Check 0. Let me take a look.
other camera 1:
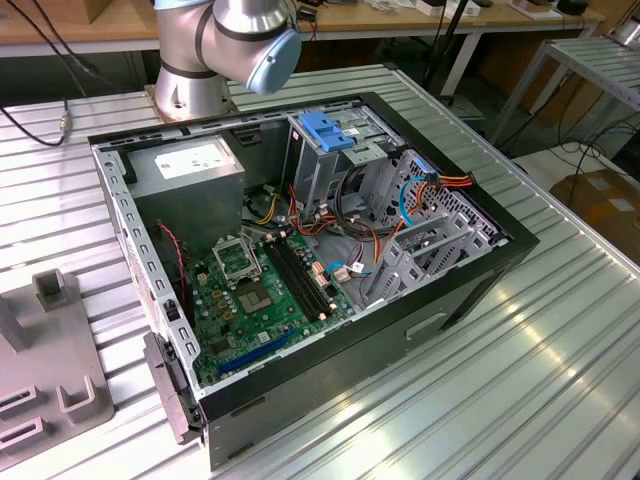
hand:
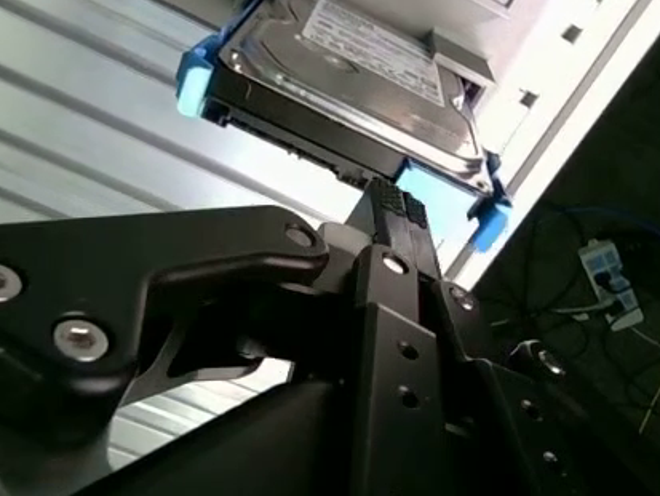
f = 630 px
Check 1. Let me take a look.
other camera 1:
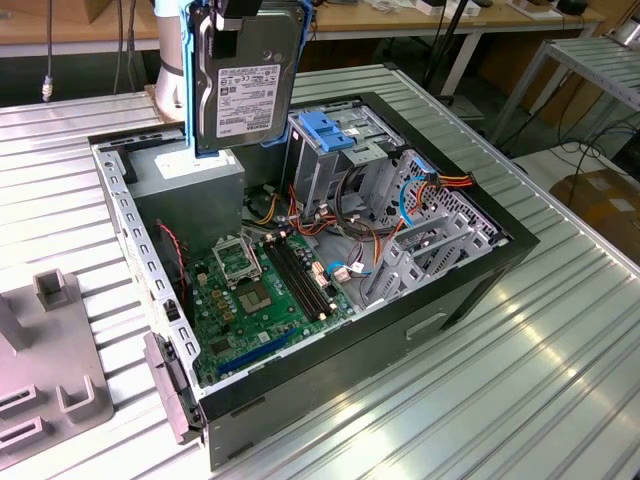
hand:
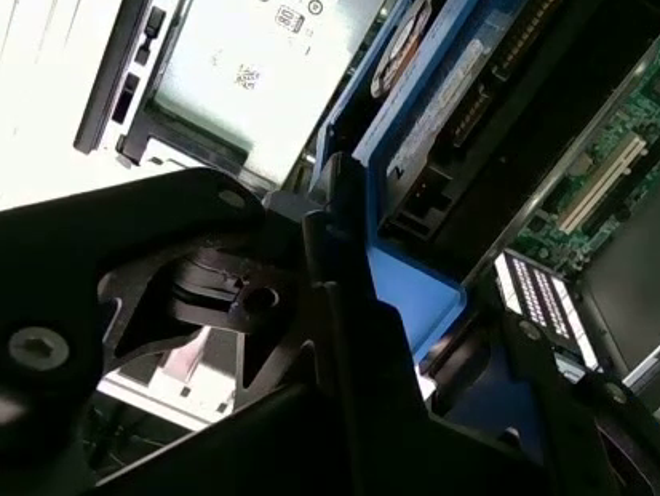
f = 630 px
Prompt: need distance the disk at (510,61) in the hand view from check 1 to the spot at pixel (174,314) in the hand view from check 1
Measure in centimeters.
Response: Approx. 8.0 cm.

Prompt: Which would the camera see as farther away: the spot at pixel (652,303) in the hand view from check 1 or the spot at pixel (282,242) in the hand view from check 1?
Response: The spot at pixel (652,303) in the hand view from check 1.

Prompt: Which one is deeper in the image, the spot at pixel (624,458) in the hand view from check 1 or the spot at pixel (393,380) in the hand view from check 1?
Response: The spot at pixel (624,458) in the hand view from check 1.

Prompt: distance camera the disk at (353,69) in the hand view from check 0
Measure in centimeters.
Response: Approx. 23.5 cm.

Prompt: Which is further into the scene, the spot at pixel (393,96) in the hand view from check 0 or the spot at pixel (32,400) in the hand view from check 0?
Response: The spot at pixel (393,96) in the hand view from check 0.

